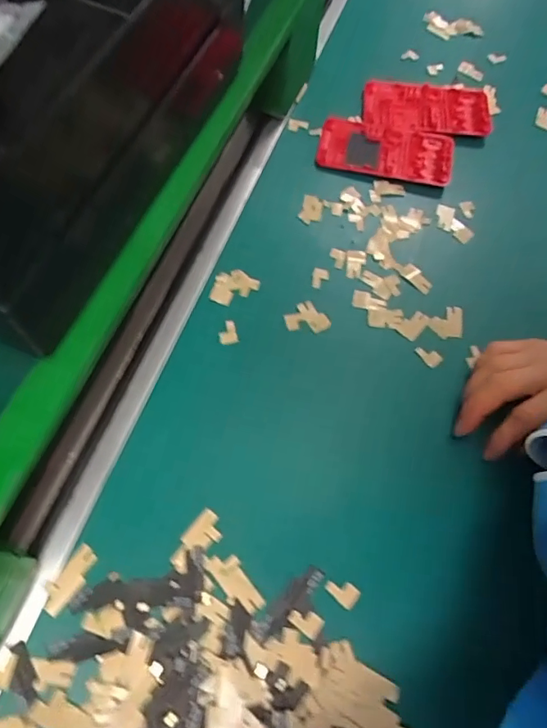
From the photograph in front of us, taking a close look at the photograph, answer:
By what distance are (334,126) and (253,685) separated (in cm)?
44.7

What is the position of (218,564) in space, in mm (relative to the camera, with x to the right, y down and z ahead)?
(-35, 128, 330)

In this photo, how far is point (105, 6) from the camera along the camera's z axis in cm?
25.7

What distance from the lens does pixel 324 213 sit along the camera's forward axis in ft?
1.461

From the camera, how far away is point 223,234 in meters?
0.428

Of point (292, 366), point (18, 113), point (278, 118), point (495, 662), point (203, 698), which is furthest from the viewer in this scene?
point (278, 118)

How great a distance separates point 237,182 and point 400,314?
0.181 m

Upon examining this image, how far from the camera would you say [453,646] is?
0.328 meters

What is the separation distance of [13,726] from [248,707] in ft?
0.429

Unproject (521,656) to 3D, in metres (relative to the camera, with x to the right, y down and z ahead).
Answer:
(0.153, 0.181, 0.327)

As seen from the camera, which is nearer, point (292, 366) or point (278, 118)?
point (292, 366)

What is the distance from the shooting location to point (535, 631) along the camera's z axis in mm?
331

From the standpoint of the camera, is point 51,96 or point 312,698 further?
point 312,698

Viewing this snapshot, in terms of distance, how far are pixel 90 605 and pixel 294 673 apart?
5.08 inches

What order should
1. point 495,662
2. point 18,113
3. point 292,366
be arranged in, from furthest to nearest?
point 292,366
point 495,662
point 18,113

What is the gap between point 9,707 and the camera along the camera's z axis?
0.291 metres

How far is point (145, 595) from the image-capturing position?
319mm

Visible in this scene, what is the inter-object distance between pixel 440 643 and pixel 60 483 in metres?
0.265

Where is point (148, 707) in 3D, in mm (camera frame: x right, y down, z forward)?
(-70, 192, 291)

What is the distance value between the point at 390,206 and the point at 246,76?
17.5 centimetres

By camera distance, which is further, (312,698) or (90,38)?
(312,698)

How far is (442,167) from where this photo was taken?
45.4cm

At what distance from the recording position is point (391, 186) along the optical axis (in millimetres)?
457
